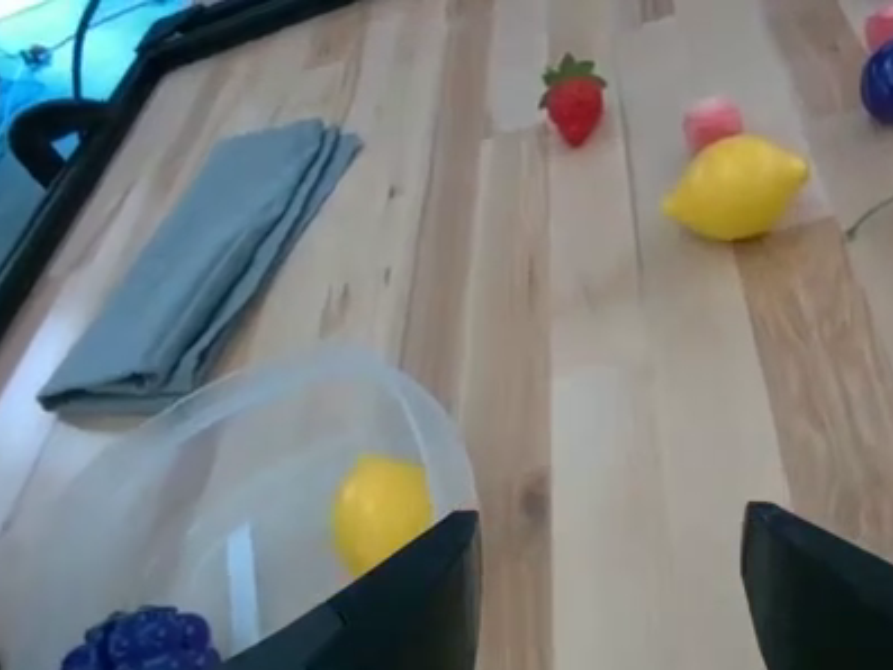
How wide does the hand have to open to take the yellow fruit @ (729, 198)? Roughly 4.6 centimeters.
